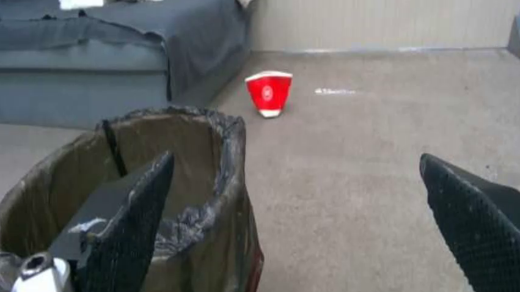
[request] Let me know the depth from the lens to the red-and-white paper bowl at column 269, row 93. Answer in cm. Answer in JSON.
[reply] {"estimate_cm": 97.0}
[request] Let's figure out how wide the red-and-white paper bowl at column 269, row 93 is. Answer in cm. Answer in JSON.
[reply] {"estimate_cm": 13.0}
